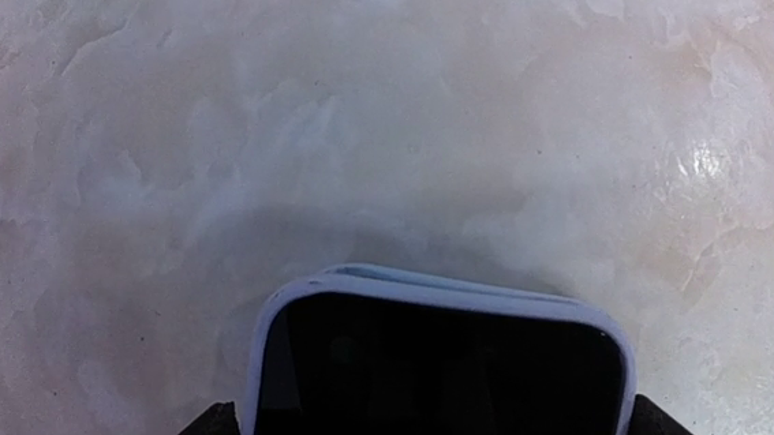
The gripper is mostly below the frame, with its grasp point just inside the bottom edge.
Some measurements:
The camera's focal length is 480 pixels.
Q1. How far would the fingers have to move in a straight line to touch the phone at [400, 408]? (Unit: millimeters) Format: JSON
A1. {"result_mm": 16}

